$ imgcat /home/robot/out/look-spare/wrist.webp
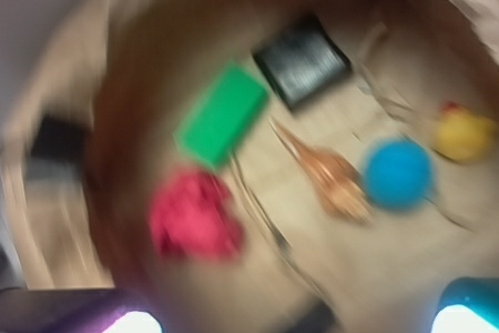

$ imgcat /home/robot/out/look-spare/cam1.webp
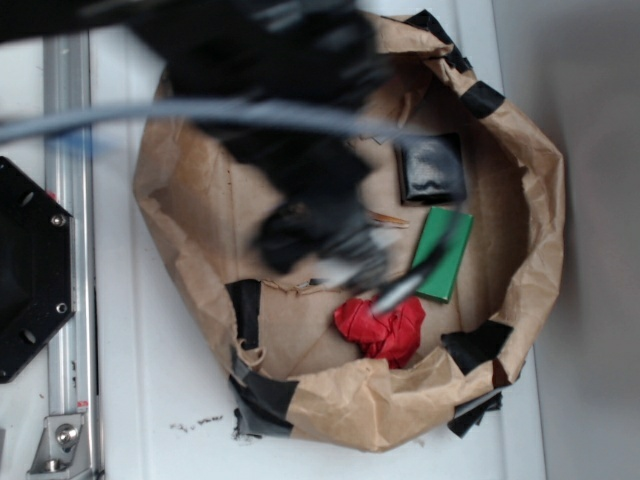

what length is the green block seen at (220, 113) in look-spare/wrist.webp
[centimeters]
6.4
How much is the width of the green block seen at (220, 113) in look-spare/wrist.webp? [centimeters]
3.6
